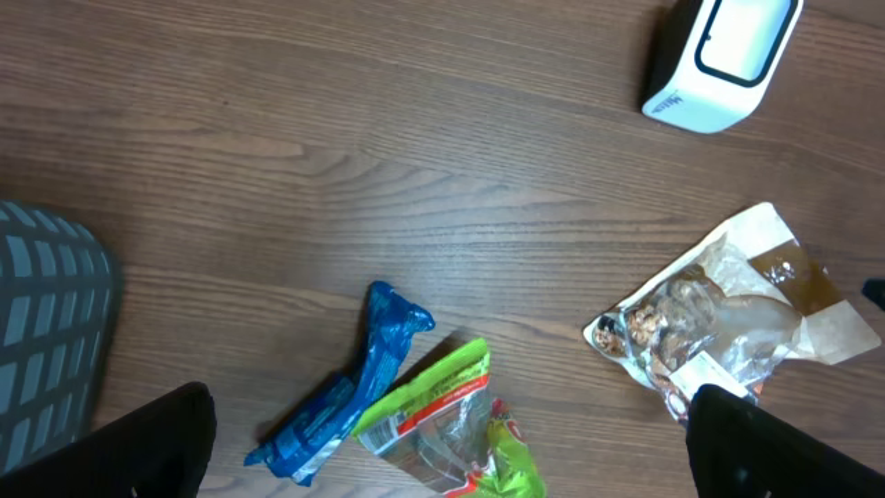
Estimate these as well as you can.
The lateral shift required before the jaws line up with the snack bag near [437, 428] is 0.6 cm to the left.
The approach depth from the fingertips to the snack bag near [437, 428] is about 17.9 cm.
Measured along the approach axis, the fingertips are short of the blue packet near [299, 447] by 16.9 cm.
According to the wrist camera, the snack bag near [437, 428] sits relative to the claw's center line at 20.2 cm down.
The lateral and vertical move bringing the gripper in line with the blue packet near [299, 447] is 11.2 cm to the left and 21.3 cm down.
